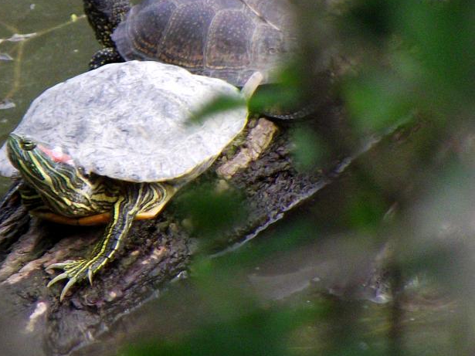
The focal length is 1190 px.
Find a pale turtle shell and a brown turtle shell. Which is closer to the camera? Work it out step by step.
Pale turtle shell: at (132, 121), depth ≈ 91.9 cm
Brown turtle shell: at (209, 30), depth ≈ 106.3 cm
Depths: 91.9 < 106.3
Closer: pale turtle shell
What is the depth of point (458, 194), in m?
0.43
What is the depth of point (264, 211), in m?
0.95
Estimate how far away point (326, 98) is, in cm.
44.0
